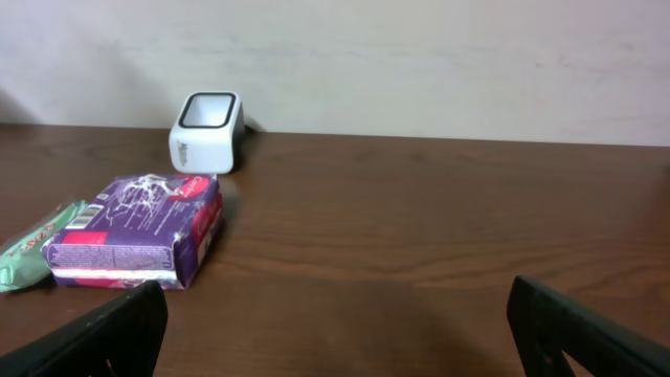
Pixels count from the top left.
The left/right displacement of the teal packet located at (24, 267) relative to the tool tip is 10.2 inches to the left.
In the pointing direction, the distance still to close between the jaws and the teal packet located at (24, 267) is 6.1 inches.
